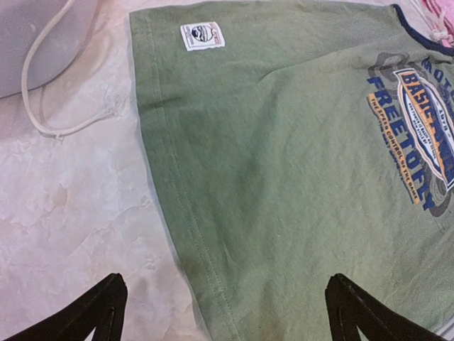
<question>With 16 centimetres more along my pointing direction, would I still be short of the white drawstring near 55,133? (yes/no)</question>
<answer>no</answer>
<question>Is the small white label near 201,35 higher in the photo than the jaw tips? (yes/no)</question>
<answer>yes</answer>
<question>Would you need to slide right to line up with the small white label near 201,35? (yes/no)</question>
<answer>no</answer>
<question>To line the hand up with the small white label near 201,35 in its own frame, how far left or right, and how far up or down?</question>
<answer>left by 0.026 metres and up by 0.116 metres</answer>
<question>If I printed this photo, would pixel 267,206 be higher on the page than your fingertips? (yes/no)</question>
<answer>yes</answer>
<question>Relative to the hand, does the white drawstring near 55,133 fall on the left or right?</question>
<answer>left</answer>
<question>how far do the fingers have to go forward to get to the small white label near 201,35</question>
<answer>0.203 metres</answer>
